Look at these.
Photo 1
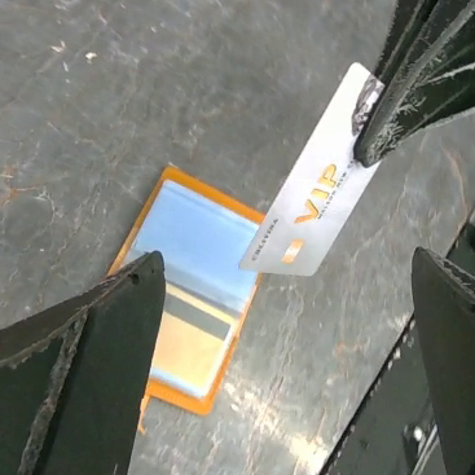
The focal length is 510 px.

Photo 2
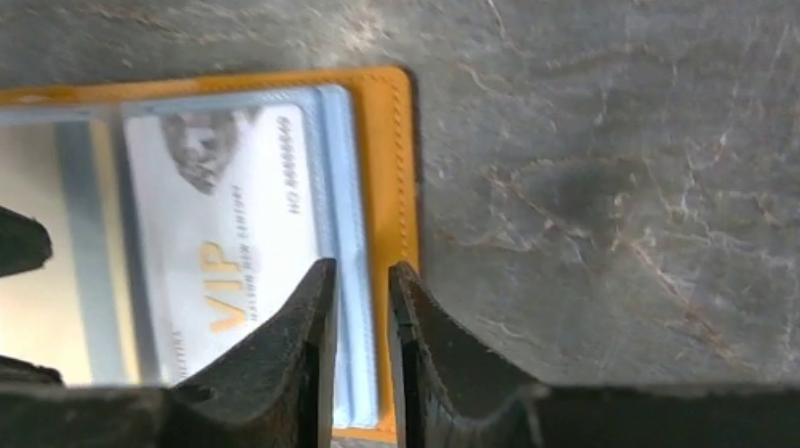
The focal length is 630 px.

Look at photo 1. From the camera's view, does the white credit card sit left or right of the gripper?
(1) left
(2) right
2
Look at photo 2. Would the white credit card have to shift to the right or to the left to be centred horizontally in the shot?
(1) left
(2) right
2
